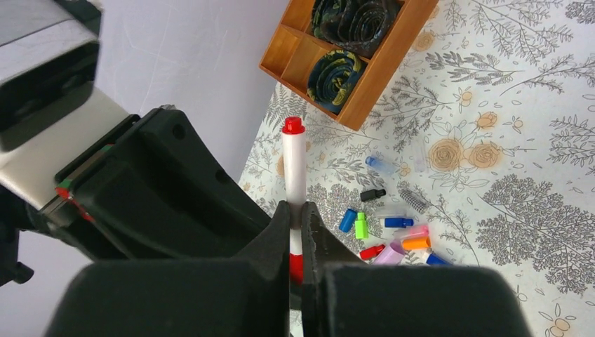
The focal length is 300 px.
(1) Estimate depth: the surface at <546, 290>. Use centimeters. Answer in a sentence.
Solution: Measured from the camera, the surface at <546, 290> is 26.8 cm away.
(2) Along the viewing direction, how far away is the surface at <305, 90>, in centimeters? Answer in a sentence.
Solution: In this image, the depth of the surface at <305, 90> is roughly 52.3 cm.
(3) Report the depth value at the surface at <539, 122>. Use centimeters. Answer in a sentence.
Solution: The surface at <539, 122> sits 29.5 cm from the camera.
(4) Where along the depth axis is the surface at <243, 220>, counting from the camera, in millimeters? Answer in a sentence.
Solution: Along the camera's viewing axis, the surface at <243, 220> is 159 mm out.
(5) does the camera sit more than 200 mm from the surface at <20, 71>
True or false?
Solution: False
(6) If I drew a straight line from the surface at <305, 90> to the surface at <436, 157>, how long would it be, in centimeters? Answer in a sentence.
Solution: The Euclidean distance from the surface at <305, 90> to the surface at <436, 157> measures 25.4 cm.
